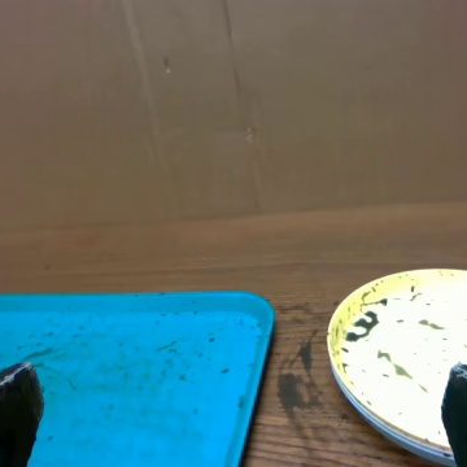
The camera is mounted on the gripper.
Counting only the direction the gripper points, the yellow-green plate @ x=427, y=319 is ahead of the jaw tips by twenty-two centimetres.
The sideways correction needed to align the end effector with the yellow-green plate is sixteen centimetres right.
